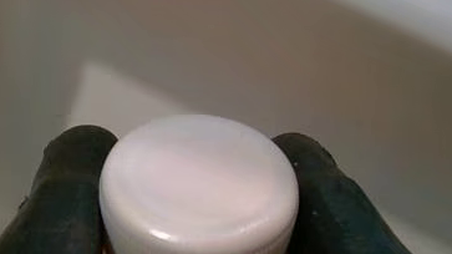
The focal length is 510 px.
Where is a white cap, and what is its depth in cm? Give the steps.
Pixel: (198, 191)
Edge pixels: (99, 197), (287, 244)
Size in pixels = sqrt((287 - 99)^2 + (244 - 197)^2) = 194 px
Actual size ≈ 2.6 cm
Depth = focal length * actual size / size in pixels = 510 * 2.6 / 194 = 6.8 cm
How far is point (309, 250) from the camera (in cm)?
6.9
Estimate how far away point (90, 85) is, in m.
0.211
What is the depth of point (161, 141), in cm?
7.7
